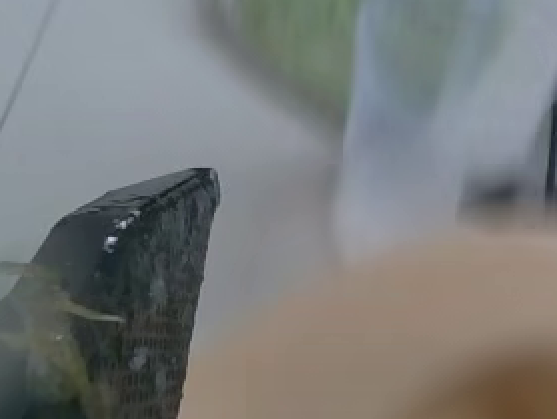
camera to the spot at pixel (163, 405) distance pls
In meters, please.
0.083
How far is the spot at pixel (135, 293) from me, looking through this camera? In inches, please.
3.0
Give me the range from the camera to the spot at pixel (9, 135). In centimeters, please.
38.6
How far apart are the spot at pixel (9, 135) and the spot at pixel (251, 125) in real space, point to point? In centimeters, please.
11.1
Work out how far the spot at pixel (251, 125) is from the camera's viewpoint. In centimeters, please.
40.0
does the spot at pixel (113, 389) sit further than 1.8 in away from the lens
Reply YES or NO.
YES.
